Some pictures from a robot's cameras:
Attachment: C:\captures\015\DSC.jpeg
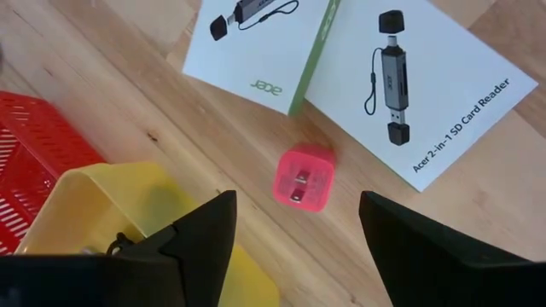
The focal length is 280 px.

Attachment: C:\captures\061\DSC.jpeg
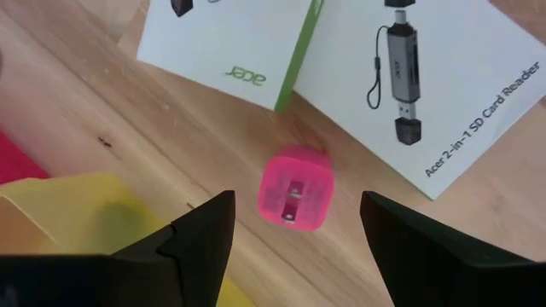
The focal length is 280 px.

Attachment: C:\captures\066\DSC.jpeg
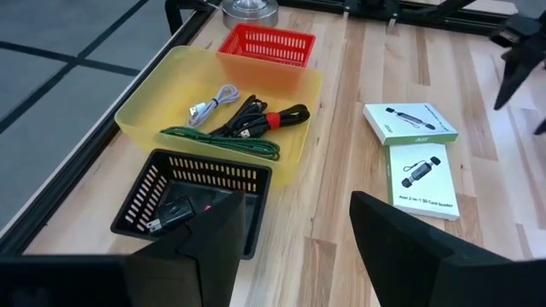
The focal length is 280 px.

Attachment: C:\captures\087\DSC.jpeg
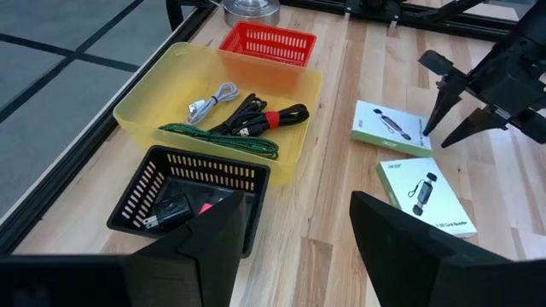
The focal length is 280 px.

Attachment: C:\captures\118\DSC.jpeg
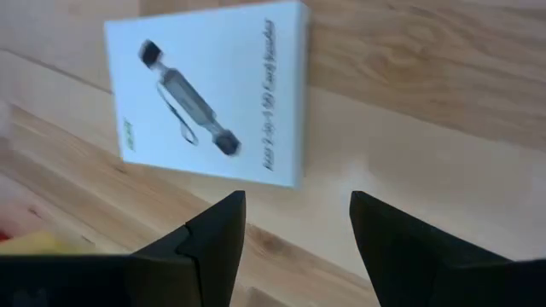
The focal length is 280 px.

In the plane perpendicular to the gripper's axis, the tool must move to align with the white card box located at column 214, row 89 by 4.1 cm to the left and 3.9 cm up.
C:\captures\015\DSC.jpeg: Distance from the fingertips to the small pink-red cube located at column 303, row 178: 5.5 cm.
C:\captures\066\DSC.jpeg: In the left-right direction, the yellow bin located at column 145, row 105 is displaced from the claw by 20.5 cm to the left.
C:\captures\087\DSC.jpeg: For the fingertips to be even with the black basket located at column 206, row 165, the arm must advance 22.5 cm.
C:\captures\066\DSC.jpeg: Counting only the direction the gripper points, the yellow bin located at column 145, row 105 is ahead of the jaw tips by 31.6 cm.
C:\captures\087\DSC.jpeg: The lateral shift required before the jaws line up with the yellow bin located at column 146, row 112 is 20.6 cm to the left.
